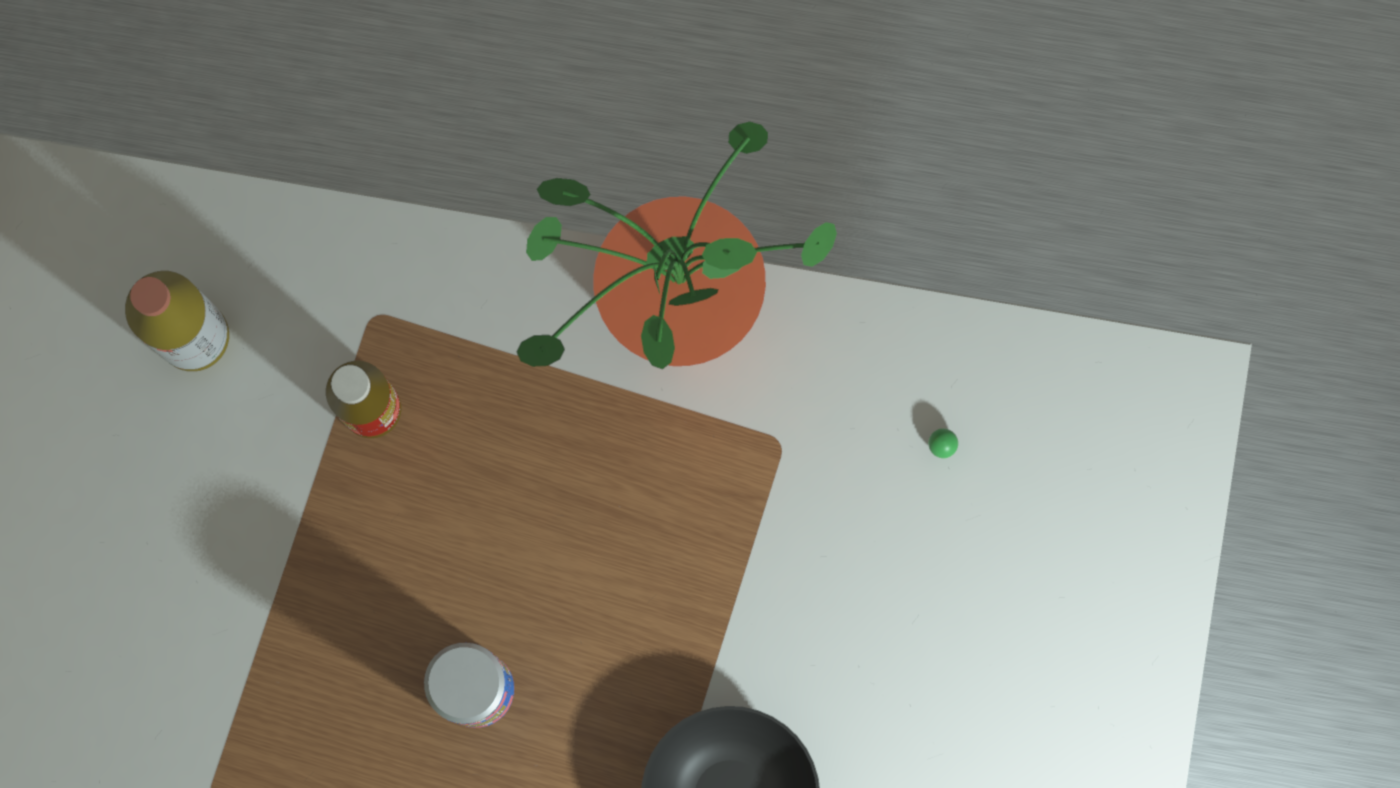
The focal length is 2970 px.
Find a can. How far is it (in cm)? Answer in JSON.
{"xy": [469, 685], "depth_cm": 243.8}
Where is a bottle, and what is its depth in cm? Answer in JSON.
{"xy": [177, 321], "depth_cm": 244.2}
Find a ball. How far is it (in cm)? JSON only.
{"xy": [943, 443], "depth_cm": 256.0}
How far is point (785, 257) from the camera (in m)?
3.375
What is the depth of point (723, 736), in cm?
253.7
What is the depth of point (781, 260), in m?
3.374
